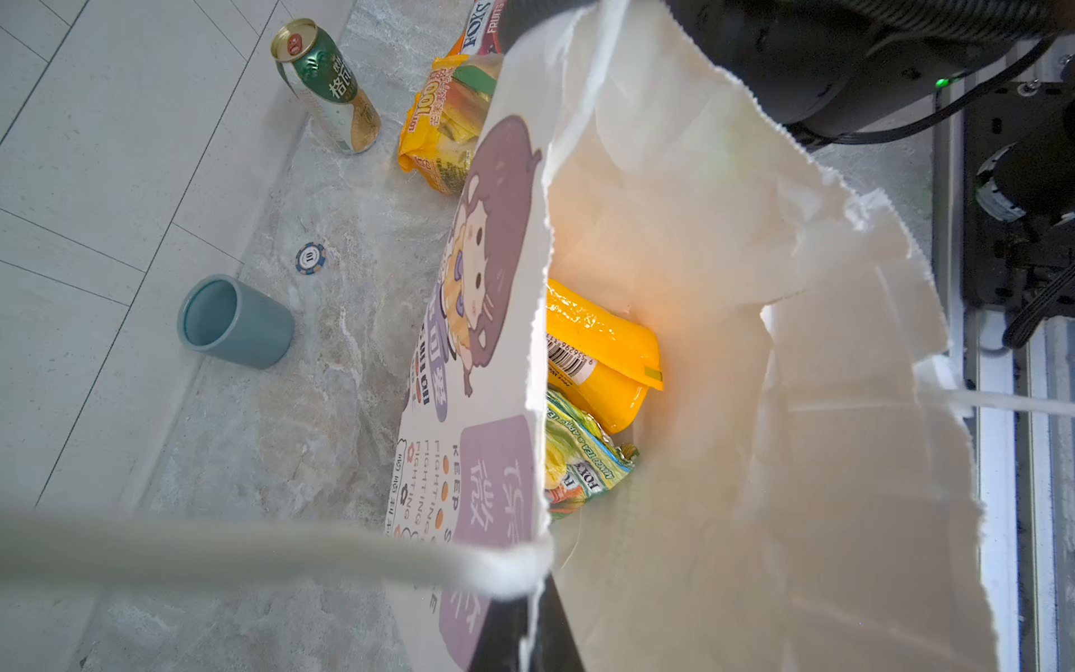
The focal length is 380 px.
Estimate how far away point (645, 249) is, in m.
0.221
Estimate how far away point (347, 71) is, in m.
0.430
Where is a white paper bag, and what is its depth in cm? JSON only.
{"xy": [756, 260], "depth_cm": 17.8}
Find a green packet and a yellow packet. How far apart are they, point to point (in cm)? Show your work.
Green packet: at (588, 465), depth ≈ 26.7 cm
Yellow packet: at (602, 351), depth ≈ 25.1 cm
Gap across the image ≈ 7.6 cm
Depth gap = 26.7 - 25.1 = 1.6 cm
Straight-line distance = sqrt(gap across the image^2 + depth gap^2) = sqrt(7.6^2 + 1.6^2) = 7.8 cm
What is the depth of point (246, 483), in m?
0.397
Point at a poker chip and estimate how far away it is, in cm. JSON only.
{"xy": [311, 255], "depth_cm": 46.3}
